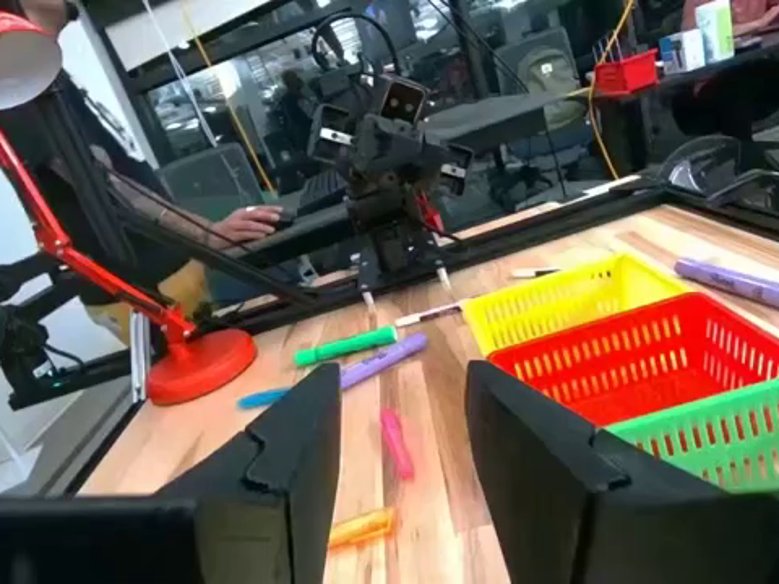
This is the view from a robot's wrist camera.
### Suppose the orange marker at [369, 526] is dragged straight away from the purple marker at [776, 294]. Which way does it move in the camera's view, left or right?
left

### If this picture were rotated 180 degrees, would the purple marker at [776, 294] end up to the right or left of the orange marker at [369, 526]?
left

### Is the yellow basket at [588, 292] closest to the right or left edge of the photo?
right

